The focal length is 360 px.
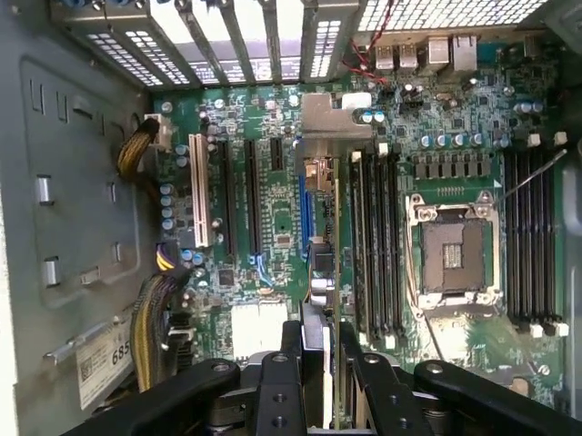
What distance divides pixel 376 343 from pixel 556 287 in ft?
0.51

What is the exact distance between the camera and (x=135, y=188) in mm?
255

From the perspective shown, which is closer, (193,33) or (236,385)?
(236,385)

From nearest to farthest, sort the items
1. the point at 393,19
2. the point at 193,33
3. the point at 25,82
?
the point at 25,82 < the point at 193,33 < the point at 393,19

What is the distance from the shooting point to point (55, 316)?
6.61 inches

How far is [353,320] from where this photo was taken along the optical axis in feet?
0.94

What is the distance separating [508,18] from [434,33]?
0.05 m

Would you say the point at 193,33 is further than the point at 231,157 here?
No

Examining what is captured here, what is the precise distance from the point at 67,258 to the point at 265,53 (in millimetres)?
164

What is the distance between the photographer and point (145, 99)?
0.28 metres

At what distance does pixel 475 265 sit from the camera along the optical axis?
0.28 m

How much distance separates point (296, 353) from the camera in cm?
11.5

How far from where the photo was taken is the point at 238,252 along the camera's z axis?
0.936 feet

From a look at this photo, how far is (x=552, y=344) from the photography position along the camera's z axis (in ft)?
0.95

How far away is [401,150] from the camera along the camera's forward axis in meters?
0.26

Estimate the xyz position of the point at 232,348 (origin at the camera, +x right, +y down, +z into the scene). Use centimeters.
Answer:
(-4.7, 10.2, 28.9)

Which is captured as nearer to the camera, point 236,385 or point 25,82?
point 236,385

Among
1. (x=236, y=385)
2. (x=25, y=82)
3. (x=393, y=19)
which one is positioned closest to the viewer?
(x=236, y=385)

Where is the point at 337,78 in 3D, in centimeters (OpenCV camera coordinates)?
(3.7, -11.2, 27.9)

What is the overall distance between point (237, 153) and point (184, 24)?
4.39 inches

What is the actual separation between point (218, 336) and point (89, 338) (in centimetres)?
11.4

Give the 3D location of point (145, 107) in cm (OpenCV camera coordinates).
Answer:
(-11.3, -9.0, 27.9)

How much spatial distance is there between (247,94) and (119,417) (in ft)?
0.82
